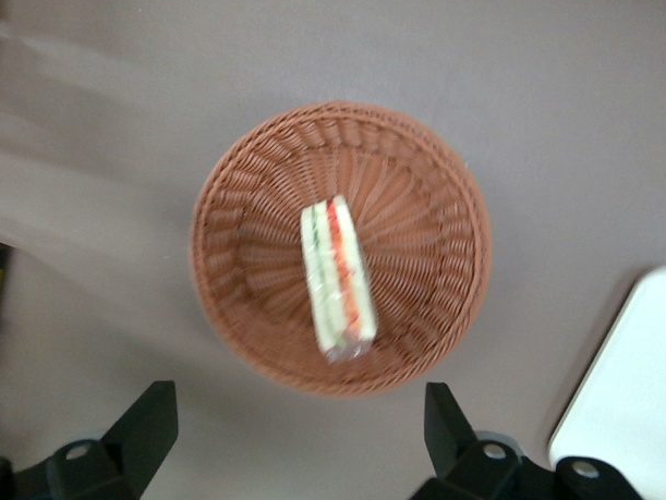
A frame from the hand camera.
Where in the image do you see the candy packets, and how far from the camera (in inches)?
not in this picture
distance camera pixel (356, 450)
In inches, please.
20.2
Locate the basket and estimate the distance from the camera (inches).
(246, 171), 16.3 inches
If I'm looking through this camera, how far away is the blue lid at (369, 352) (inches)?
no blue lid in view
